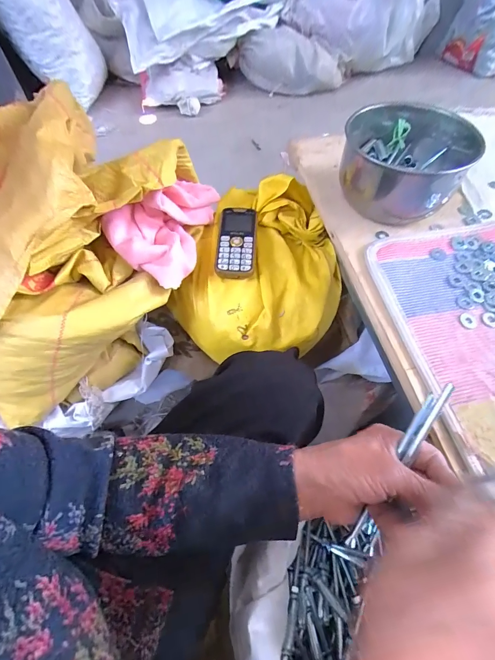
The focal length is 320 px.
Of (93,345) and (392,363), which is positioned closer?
(392,363)

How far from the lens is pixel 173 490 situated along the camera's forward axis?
0.893 feet

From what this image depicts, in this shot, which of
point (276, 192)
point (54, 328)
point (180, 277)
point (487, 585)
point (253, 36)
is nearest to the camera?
point (487, 585)

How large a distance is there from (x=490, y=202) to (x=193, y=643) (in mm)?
871

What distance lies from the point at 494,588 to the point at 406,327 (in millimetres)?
240

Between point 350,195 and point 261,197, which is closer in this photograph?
point 350,195

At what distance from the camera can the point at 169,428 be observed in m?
0.33

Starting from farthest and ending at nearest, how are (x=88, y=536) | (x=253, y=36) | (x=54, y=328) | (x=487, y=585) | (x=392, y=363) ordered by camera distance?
(x=253, y=36) → (x=54, y=328) → (x=392, y=363) → (x=88, y=536) → (x=487, y=585)

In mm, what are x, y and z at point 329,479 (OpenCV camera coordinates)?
(64, 116, 250)

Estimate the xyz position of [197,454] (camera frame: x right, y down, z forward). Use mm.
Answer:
(-45, 113, 293)

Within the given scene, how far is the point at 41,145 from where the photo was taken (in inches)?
13.24

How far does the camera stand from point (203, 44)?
68.61 inches

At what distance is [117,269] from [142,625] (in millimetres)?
402

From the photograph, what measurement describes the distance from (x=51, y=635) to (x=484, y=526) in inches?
10.66

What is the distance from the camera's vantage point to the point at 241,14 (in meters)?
1.77

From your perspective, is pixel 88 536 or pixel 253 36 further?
pixel 253 36

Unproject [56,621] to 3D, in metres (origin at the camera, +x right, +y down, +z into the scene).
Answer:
(-0.122, 0.186, 0.206)

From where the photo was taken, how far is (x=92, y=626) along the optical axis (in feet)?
0.75

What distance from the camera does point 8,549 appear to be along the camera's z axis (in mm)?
195

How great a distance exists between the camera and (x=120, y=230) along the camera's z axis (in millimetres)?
444

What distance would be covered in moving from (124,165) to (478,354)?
49.6cm

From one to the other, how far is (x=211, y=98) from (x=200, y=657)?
6.694 ft

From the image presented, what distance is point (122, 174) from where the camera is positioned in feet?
1.38
